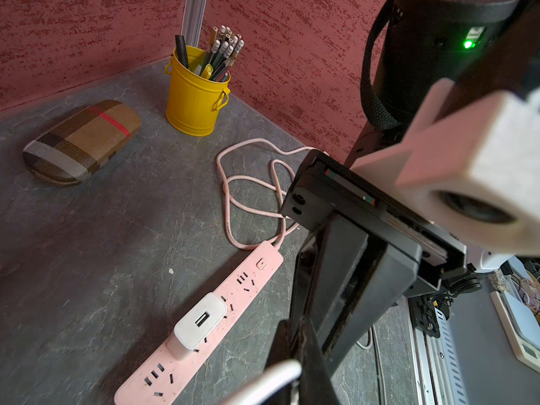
[INFO] far object the pink power strip vs the white charger: pink power strip
[INFO] the plaid case size along longest axis (metres): 0.155
[INFO] the pink power strip near [242, 287] ↔ the plaid case near [81, 140] distance (metres): 0.276
[INFO] sensor-to-plaid case distance (metres): 0.296
